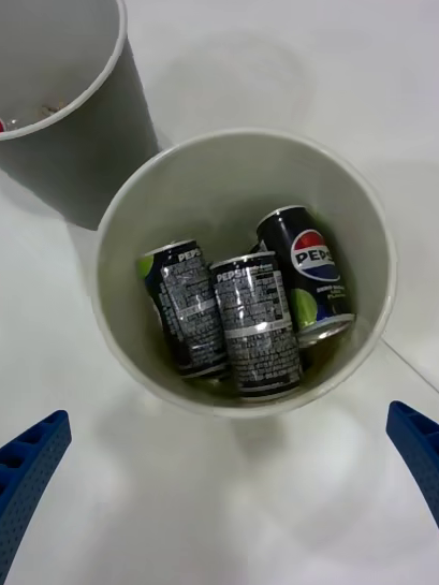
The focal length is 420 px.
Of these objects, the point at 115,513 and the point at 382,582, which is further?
the point at 115,513

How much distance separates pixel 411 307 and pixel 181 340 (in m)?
0.295

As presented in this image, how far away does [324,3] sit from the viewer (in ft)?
2.069

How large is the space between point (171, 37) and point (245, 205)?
1.358ft

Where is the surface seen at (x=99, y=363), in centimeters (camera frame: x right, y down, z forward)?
(-14.4, 8.5, 50.8)

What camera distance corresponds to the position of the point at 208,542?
43.5 cm

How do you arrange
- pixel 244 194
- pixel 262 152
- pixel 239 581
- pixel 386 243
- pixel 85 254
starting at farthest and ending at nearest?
pixel 85 254
pixel 239 581
pixel 244 194
pixel 262 152
pixel 386 243

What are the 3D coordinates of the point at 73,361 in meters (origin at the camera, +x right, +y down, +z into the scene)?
(-0.177, 0.083, 0.512)

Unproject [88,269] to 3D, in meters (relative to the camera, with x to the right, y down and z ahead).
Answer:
(-0.169, -0.029, 0.548)

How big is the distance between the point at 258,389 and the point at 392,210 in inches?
12.98

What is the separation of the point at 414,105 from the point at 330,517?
521 millimetres

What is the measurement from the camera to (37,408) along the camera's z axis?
1.629 ft

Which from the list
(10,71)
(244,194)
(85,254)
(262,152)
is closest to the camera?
(262,152)

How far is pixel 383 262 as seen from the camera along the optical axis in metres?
0.288

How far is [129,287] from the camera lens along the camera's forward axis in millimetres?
343

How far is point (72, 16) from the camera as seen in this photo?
416 millimetres

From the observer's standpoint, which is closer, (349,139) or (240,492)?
(240,492)

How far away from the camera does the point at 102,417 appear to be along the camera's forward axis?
487 mm

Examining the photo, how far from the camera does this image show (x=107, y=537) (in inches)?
17.49

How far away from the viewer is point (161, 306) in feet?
1.094

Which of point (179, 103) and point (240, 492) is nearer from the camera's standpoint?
point (240, 492)

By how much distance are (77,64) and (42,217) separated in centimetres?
20.6

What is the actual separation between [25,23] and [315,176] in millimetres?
337
